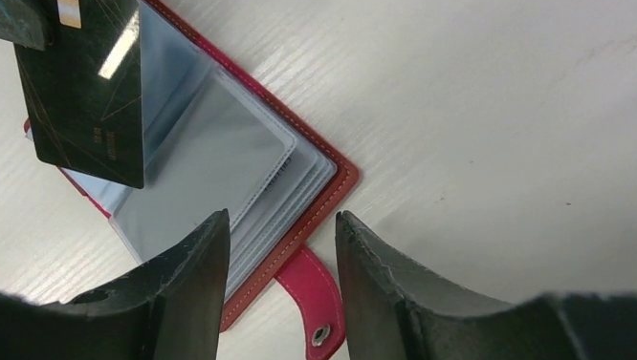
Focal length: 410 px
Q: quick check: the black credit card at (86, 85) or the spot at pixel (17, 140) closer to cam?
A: the black credit card at (86, 85)
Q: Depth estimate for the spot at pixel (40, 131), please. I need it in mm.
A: 168 mm
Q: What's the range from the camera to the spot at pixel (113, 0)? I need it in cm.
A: 13.7 cm
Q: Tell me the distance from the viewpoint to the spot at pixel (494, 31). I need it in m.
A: 0.167 m
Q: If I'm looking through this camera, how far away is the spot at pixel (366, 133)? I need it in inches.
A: 7.1 in
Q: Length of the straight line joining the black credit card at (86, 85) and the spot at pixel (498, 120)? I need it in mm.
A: 162 mm
